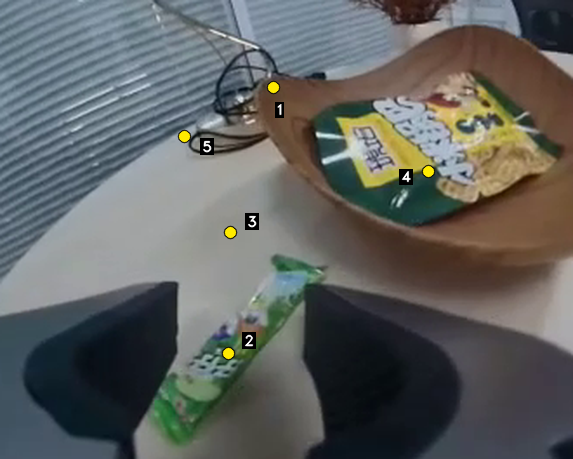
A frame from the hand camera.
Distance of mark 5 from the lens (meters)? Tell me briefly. About 0.376 metres from the camera.
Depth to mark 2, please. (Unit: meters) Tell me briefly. Estimated at 0.127 metres.
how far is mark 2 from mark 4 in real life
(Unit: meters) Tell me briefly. The distance is about 0.149 metres.
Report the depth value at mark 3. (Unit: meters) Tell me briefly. The depth is 0.202 metres.
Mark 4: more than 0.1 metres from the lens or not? Yes
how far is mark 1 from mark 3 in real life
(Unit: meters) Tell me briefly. Roughly 0.112 metres.
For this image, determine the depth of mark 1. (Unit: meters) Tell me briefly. Close to 0.155 metres.
